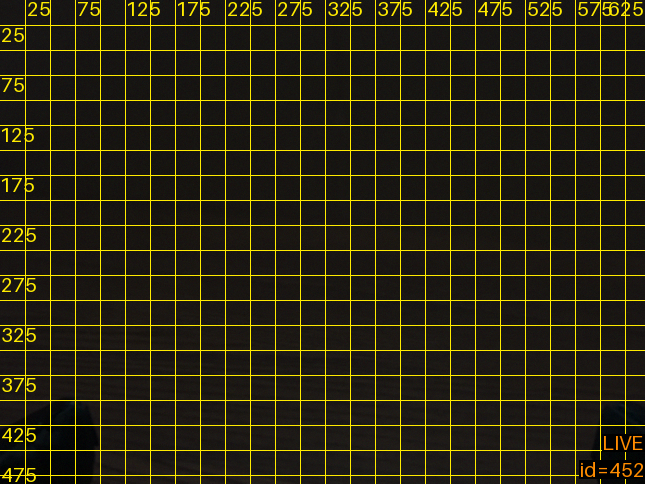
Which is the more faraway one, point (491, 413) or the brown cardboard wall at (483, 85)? The brown cardboard wall at (483, 85).
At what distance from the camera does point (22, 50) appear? Approx. 63.4 cm.
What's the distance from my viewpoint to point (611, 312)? Approx. 47.3 cm.
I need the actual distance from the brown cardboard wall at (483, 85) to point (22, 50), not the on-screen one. Approx. 52.8 cm.
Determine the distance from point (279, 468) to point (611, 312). Approx. 33.0 cm.
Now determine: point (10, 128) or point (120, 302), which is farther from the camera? Point (10, 128).
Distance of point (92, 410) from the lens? Approx. 36.6 cm.
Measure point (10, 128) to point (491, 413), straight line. Approx. 65.6 cm.
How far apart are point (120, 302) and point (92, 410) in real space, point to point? Approx. 13.8 cm.
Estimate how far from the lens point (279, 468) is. Approx. 32.2 cm.
